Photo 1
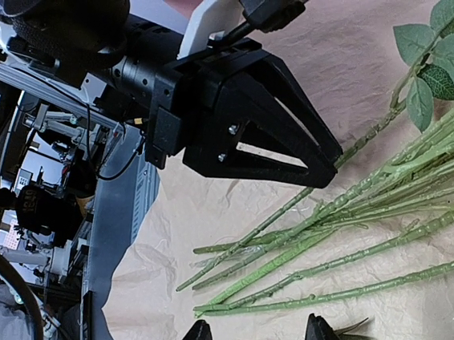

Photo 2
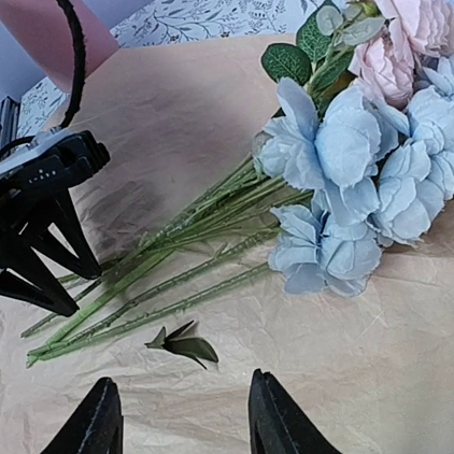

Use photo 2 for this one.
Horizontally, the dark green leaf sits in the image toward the right.
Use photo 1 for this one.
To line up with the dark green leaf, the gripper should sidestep right.
